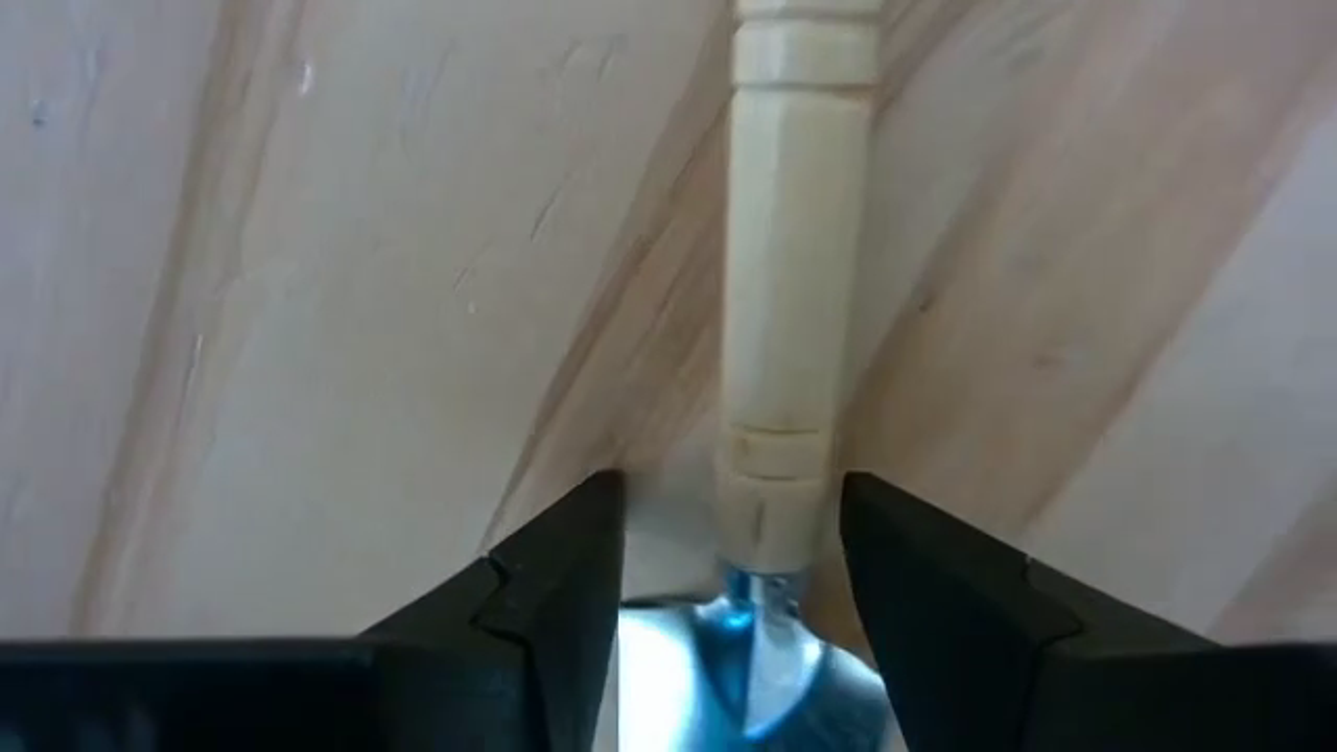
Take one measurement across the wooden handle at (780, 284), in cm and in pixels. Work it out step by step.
Real size ≈ 1.7 cm
Edge pixels: (726, 281), (849, 288)
Size in the image = √((849 − 726)² + (288 − 281)²) = 123 px
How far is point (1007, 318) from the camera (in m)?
0.109
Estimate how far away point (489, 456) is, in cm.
10.9
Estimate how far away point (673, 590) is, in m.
0.117
